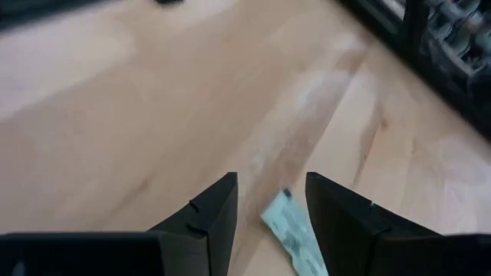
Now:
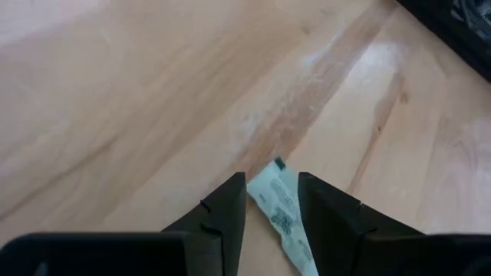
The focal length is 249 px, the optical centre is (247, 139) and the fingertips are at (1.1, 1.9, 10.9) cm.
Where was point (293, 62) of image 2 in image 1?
[292, 98]
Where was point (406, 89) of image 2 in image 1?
[386, 116]
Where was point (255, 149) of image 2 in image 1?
[266, 180]
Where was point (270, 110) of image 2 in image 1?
[275, 144]
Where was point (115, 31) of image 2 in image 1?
[143, 78]
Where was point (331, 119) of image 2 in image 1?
[325, 149]
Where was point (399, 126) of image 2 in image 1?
[381, 152]
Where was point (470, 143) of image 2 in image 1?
[437, 166]
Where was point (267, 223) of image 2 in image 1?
[280, 247]
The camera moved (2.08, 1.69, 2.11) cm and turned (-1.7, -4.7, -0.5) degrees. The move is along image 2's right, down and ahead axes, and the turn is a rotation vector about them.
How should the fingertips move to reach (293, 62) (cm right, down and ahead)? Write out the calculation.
Match in image 1: (292, 98)
Lens distortion: small
With the camera's turn undone = (292, 98) rotated by (1.7, 4.7, 0.5) degrees = (314, 90)
Shift in y = 90 - 62 = 28 px
Pixels from centre = 90 - 139 = -49 px
Depth = (focal length * move down - pixels from centre * move ahead) / shift = (249 * 1.69 - (-49) * 2.11) / 28 = (420.81 - (-103.39)) / 28 = 524.2 / 28 = 18.7 cm
Right of the camera = (x - centre x) * depth / focal length = (293 - 247) * 18.7 / 249 = 3.5 cm
Down from the camera = (y - centre y) * depth / focal length = (62 - 139) * 18.7 / 249 = -5.8 cm
From the fingertips = (right, down, depth) - fingertips = (3.5, -5.8, 18.7) - (1.1, 1.9, 10.9) = (2.4, -7.7, 7.8) cm
Would closing now pinch that exact spot? no
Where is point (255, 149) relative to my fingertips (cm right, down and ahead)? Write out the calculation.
Match in image 1: (266, 180)
Lens distortion: small
With the camera's turn undone = (266, 180) rotated by (1.7, 4.7, 0.5) degrees = (286, 173)
Shift in x = 286 - 255 = 31 px
Pixels from centre = 286 - 247 = 39 px
Depth = (focal length * move right - pixels from centre * move ahead) / shift = (249 * 2.08 - 39 * 2.11) / 31 = (517.92 - 82.29) / 31 = 435.63 / 31 = 14.1 cm
Right of the camera = (x - centre x) * depth / focal length = (255 - 247) * 14.1 / 249 = 0.5 cm
Down from the camera = (y - centre y) * depth / focal length = (149 - 139) * 14.1 / 249 = 0.6 cm
From the fingertips = (right, down, depth) - fingertips = (0.5, 0.6, 14.1) - (1.1, 1.9, 10.9) = (-0.6, -1.3, 3.2) cm
Would closing now pinch that exact spot? no
